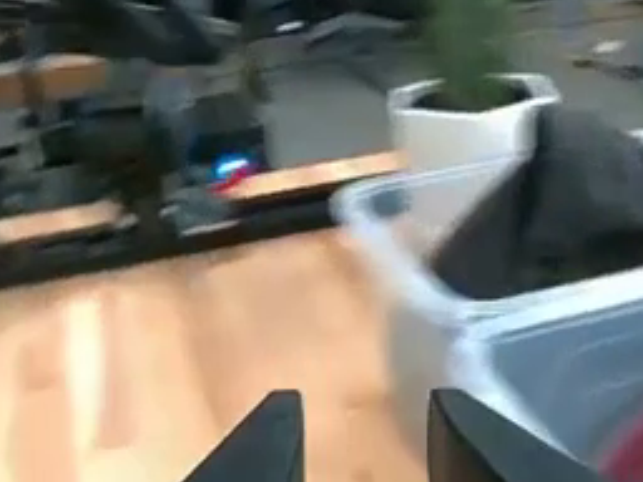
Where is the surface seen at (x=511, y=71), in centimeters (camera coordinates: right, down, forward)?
(16.2, -14.4, 71.5)

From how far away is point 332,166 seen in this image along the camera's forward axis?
3.267ft

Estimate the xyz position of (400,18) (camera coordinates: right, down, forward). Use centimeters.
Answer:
(45.7, -128.9, 487.0)

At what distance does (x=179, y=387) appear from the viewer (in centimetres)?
59.5

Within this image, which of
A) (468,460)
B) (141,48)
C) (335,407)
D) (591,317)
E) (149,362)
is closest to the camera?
(468,460)

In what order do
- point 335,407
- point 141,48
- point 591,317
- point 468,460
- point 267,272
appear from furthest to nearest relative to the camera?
point 267,272 > point 335,407 > point 141,48 > point 591,317 > point 468,460

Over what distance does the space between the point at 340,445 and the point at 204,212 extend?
37.4 centimetres

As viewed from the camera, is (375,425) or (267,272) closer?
(375,425)

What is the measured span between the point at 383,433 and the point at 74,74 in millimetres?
1394

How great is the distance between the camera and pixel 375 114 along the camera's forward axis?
12.974 ft

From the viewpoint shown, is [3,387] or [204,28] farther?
[3,387]

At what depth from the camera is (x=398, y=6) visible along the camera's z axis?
190.70 inches

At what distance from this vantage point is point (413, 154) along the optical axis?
723 mm

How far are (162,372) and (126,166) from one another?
22.9cm

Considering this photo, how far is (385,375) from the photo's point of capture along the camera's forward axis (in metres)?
0.591

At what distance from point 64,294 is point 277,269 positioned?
199 mm

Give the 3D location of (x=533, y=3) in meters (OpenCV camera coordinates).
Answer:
(1.303, -1.455, 5.161)

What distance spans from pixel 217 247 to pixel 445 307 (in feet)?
1.531

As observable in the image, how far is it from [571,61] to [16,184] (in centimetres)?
304.1

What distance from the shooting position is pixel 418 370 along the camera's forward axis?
474 mm

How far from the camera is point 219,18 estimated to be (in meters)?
0.569

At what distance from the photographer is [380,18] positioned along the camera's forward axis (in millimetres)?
4858
